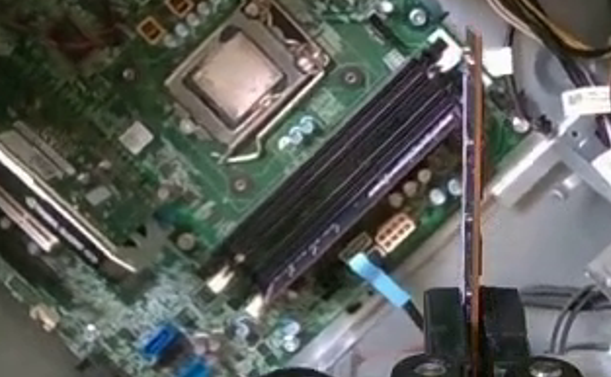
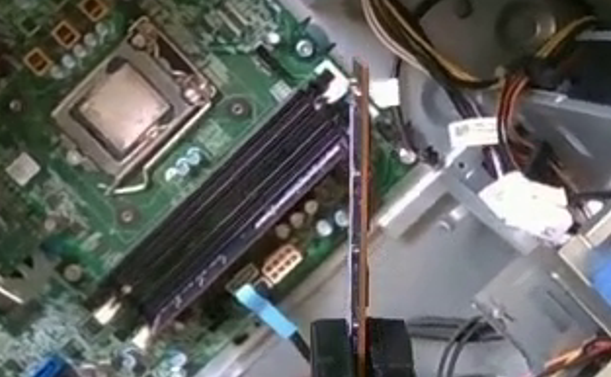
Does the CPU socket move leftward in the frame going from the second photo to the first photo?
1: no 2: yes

1

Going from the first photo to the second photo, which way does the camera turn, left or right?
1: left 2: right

2

